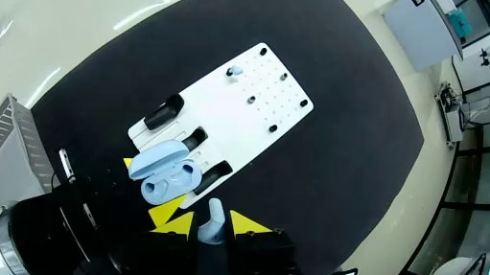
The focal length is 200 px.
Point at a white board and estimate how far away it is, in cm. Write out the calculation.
Location: (235, 124)
Edges: (194, 82), (250, 161)
Span in the image = √((250 - 194)² + (161 - 82)²) = 97 px
Physical span ≈ 15.8 cm
Distance from the camera = focal length × physical span / span in the image = 200 × 15.8 / 97 = 32.6 cm
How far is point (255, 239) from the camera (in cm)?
8.4
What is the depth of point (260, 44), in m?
0.350
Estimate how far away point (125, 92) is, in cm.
32.1
